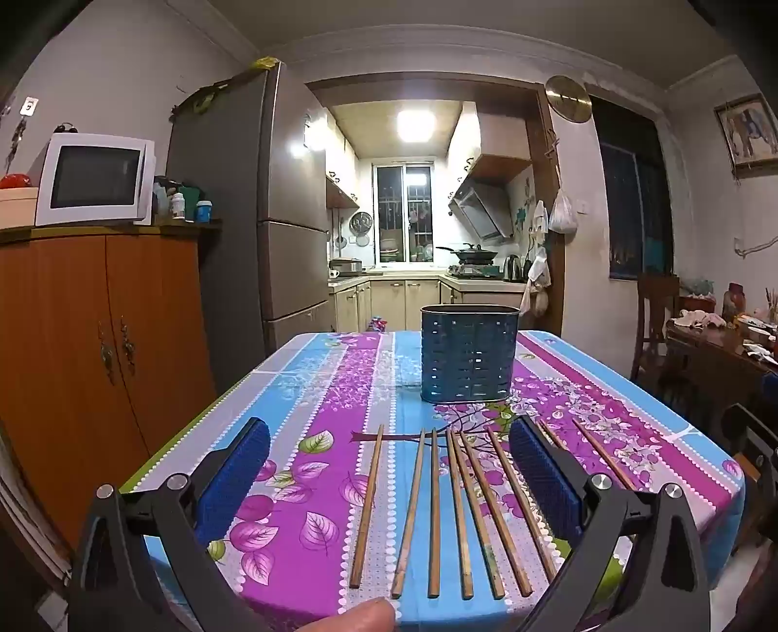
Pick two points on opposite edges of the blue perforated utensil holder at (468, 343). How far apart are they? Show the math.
True size ≈ 14.1 cm
Edge pixels: (421, 353), (514, 353)
Apparent size = 514 − 421 = 93 px
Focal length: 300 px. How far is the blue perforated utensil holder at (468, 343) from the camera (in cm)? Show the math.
Depth = focal length × true size ÷ apparent size = 300 × 14.1 ÷ 93 = 45.5 cm
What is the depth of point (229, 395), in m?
0.47
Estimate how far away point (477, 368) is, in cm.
42.6
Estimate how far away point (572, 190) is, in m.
1.36
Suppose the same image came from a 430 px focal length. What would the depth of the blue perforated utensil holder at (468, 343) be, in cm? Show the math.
Depth = focal length × true size ÷ apparent size = 430 × 14.1 ÷ 93 = 65.2 cm
